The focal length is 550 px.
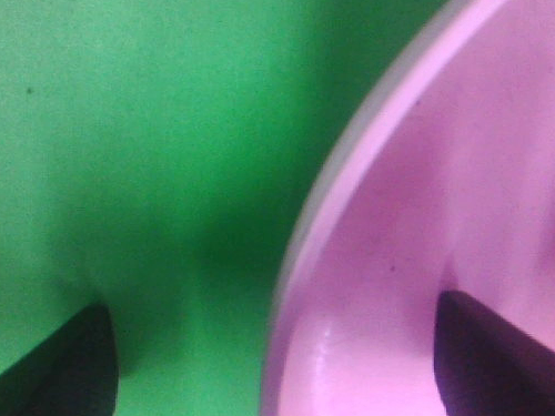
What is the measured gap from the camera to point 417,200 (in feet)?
0.371

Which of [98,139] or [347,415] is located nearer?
[98,139]

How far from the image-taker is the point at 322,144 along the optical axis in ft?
0.375

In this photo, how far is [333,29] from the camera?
4.14 inches

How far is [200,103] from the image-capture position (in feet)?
0.352

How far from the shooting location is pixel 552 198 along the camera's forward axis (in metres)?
0.119

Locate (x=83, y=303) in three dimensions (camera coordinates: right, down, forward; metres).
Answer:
(-0.042, 0.021, 0.121)

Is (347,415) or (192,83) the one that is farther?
(347,415)

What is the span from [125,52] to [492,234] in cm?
8.3

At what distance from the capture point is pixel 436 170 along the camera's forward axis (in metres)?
0.111

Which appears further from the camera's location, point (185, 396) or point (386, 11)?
point (185, 396)

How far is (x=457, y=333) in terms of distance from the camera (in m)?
0.110

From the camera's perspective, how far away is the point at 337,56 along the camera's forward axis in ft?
0.352

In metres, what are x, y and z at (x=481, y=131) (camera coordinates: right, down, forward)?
(0.040, -0.015, 0.109)

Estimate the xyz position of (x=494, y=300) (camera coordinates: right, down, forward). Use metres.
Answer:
(0.048, 0.021, 0.127)

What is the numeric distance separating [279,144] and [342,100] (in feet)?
0.051

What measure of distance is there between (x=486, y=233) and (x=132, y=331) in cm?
8.0

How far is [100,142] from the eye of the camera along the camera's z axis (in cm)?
10.7

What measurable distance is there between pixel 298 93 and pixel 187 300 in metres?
0.052

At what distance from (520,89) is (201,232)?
0.069 meters

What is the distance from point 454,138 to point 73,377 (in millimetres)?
88
